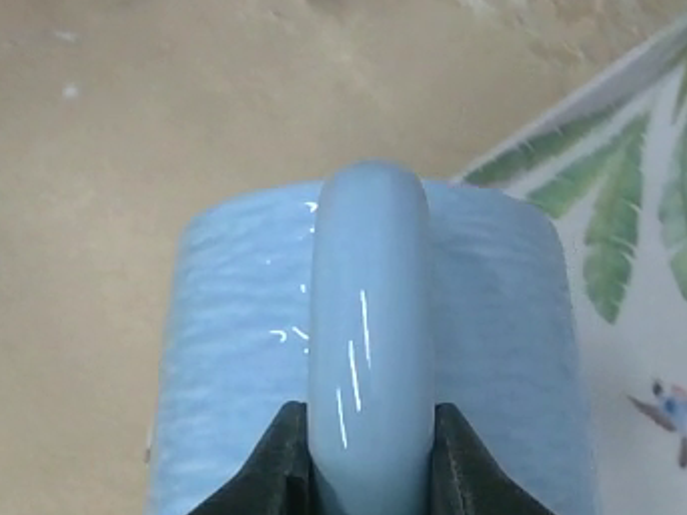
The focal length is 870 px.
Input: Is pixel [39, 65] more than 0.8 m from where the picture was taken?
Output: no
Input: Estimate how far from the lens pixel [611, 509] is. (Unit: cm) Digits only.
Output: 29.4
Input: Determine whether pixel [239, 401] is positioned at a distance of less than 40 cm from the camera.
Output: yes
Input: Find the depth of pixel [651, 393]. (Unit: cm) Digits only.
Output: 29.3
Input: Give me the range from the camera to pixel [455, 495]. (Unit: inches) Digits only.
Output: 3.8
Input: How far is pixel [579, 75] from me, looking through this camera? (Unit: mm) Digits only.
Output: 309
